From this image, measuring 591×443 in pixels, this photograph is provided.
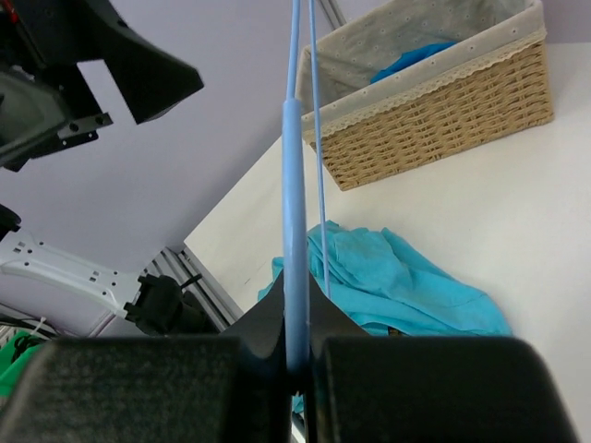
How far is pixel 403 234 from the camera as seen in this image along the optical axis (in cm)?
55.3

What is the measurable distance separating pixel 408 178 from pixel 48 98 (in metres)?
0.55

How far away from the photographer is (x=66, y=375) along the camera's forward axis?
0.03m

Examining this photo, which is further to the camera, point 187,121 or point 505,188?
point 187,121

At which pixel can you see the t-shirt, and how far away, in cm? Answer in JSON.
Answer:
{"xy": [397, 285], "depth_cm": 45.9}

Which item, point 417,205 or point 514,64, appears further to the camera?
point 417,205

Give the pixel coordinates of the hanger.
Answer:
(295, 230)

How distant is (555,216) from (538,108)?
0.17 metres

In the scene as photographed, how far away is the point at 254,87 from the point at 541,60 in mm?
609

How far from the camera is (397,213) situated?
0.58 m

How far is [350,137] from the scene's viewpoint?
1.910ft

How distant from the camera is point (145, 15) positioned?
0.70 metres

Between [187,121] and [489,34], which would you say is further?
[187,121]

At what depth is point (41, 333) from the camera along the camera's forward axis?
2.570 ft

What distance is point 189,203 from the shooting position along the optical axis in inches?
35.22

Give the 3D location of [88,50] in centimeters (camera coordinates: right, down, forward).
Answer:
(-14.7, -12.2, 24.9)

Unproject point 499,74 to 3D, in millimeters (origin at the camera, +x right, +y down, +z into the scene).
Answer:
(269, -203, 480)

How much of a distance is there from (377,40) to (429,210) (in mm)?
358

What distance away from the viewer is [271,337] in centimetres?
7.7
